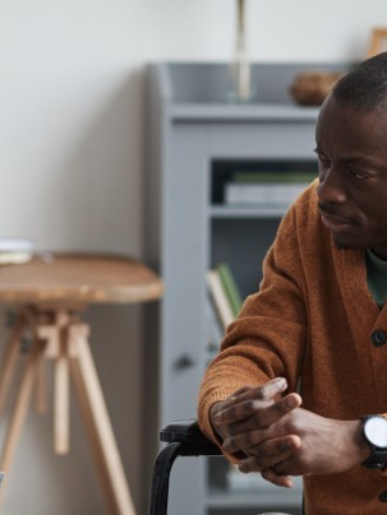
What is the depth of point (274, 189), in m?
5.312
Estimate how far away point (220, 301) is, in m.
5.332
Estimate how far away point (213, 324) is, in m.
5.387
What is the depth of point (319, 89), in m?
5.264
